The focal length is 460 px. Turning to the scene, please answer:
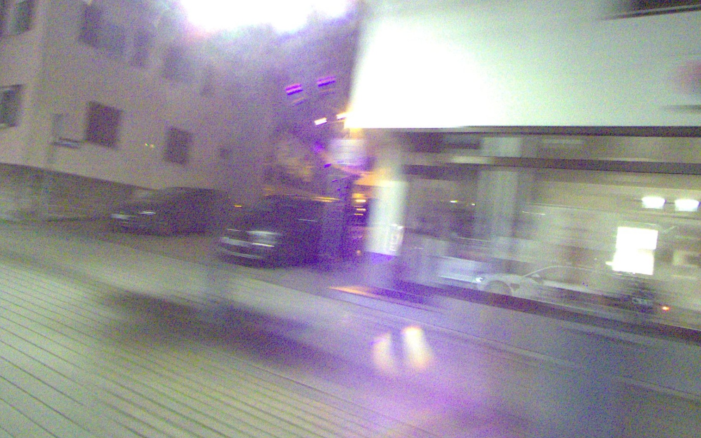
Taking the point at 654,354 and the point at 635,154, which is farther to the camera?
the point at 635,154

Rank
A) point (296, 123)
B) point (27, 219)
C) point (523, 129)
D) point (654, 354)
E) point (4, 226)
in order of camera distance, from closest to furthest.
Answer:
1. point (654, 354)
2. point (523, 129)
3. point (4, 226)
4. point (27, 219)
5. point (296, 123)

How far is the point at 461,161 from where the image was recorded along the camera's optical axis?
269 inches

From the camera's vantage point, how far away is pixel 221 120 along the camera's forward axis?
19570mm

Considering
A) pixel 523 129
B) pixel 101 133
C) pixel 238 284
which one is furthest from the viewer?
pixel 101 133

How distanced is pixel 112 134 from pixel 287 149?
1333cm

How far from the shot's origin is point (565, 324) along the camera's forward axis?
5.99m

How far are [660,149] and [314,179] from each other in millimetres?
23840

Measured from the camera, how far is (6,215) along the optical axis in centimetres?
1349

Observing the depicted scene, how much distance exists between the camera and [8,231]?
38.0ft

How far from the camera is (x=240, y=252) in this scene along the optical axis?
963 cm

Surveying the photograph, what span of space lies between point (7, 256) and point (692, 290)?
34.8 ft

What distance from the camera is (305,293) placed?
802 centimetres

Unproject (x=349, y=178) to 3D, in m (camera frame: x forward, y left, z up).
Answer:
(30.38, 0.08, 2.60)

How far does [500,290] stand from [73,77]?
46.8 feet

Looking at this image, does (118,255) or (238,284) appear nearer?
(238,284)

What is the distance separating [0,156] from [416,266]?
1336 cm

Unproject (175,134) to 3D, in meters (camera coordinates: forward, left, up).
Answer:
(17.61, 6.77, 3.13)

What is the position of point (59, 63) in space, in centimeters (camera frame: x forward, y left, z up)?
(1381, 882, 455)

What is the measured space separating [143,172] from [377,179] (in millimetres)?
21012

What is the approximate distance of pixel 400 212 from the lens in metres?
8.96

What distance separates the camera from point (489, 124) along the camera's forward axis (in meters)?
6.72

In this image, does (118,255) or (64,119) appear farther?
(64,119)
